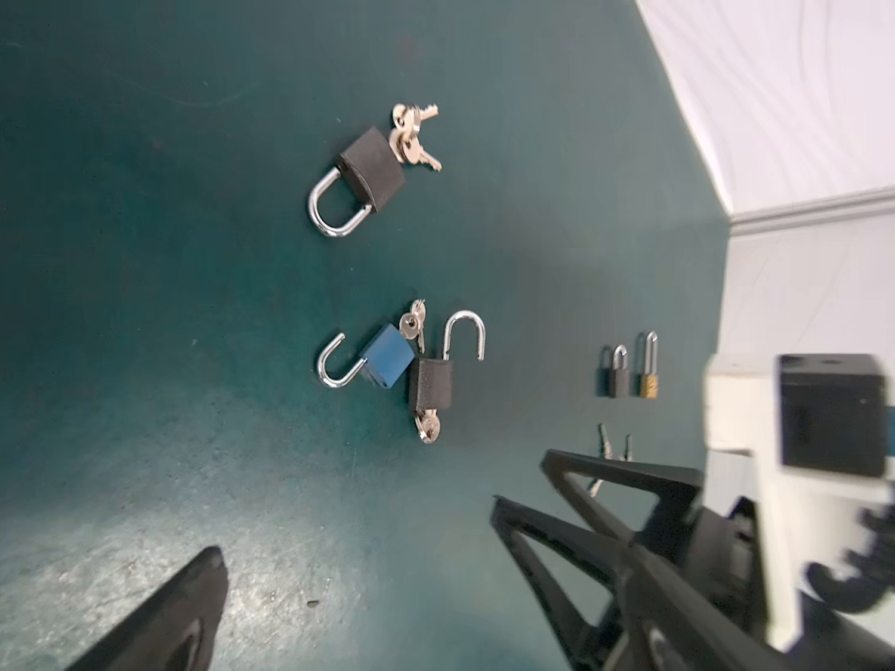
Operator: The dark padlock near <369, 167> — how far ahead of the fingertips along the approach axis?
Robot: 16.1cm.
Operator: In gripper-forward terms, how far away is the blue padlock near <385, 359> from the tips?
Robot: 13.0cm.
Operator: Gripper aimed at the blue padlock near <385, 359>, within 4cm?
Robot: Yep.
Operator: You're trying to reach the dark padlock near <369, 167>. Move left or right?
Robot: Left.
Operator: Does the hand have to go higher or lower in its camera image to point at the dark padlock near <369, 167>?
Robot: Up.
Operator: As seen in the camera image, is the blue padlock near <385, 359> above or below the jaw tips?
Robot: Above.
